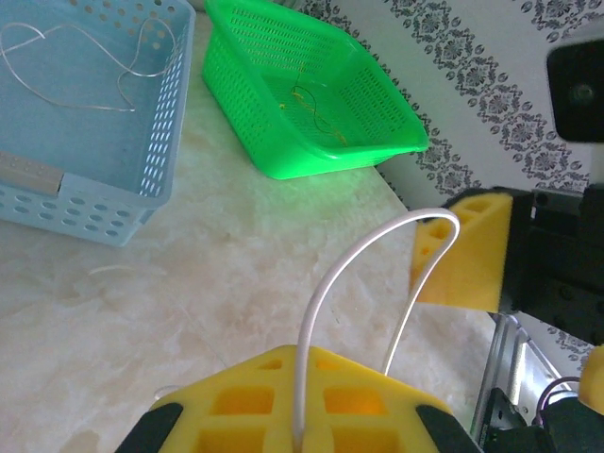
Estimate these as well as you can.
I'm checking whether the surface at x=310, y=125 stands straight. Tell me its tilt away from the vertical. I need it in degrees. 89
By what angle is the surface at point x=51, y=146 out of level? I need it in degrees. 1
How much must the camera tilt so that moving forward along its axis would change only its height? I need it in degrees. 52
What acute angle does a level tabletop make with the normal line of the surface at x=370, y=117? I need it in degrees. 10
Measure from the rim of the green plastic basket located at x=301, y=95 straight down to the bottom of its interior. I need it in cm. 9.1
